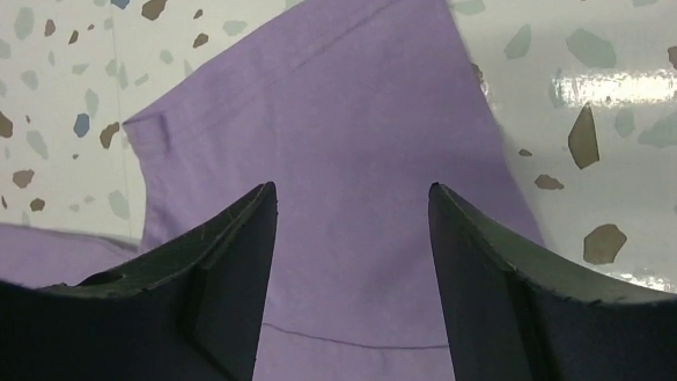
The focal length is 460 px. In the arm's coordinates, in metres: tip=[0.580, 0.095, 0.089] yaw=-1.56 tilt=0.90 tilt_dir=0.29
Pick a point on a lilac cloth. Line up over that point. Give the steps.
Lilac cloth: at (350, 103)
Where the gripper would land: (399, 175)
Error right in the image ≈ -0.024 m
Error up in the image ≈ 0.034 m
Image right, in the arm's axes = (cos(yaw), sin(yaw)) = (cos(-1.56), sin(-1.56)) = (0.011, -1.000)
Image up, in the arm's axes = (-sin(yaw), cos(yaw)) = (1.000, 0.011)
Move = error right × image right + error up × image up = -0.024 × (0.011, -1.000) + 0.034 × (1.000, 0.011) = (0.034, 0.024) m
Goal = tip + move = (0.580, 0.095) + (0.034, 0.024) = (0.614, 0.119) m
Distance to move = √(0.034² + 0.024²) = 0.042 m
Already lined up (within 0.02 m)? 0.042 ≥ 0.02, so no
